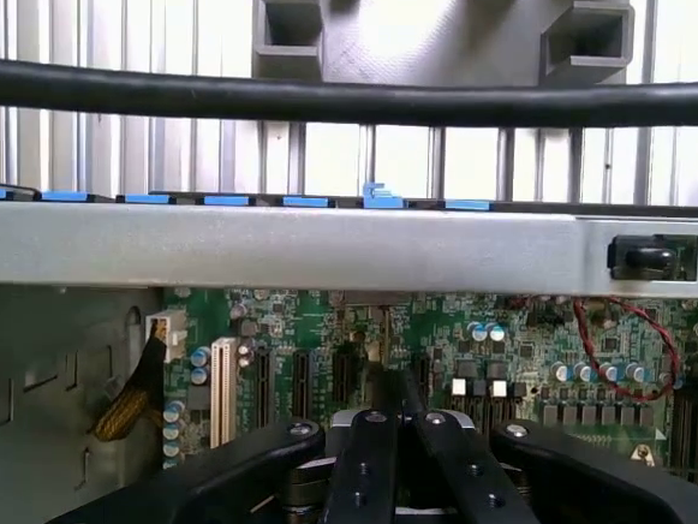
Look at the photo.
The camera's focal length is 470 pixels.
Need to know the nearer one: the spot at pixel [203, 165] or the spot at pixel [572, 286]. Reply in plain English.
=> Measured from the camera, the closer of the spot at pixel [203, 165] and the spot at pixel [572, 286] is the spot at pixel [572, 286].
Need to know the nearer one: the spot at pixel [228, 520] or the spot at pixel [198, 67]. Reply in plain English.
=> Measured from the camera, the closer of the spot at pixel [228, 520] and the spot at pixel [198, 67] is the spot at pixel [228, 520].
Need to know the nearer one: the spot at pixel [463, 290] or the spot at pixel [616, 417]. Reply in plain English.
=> Measured from the camera, the closer of the spot at pixel [463, 290] and the spot at pixel [616, 417] is the spot at pixel [463, 290].
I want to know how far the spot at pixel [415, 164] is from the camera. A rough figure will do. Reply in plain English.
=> The distance from the camera to the spot at pixel [415, 164] is 0.27 m.
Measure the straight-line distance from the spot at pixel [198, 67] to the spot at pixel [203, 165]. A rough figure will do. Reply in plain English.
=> Straight-line distance, the spot at pixel [198, 67] to the spot at pixel [203, 165]: 0.05 m.
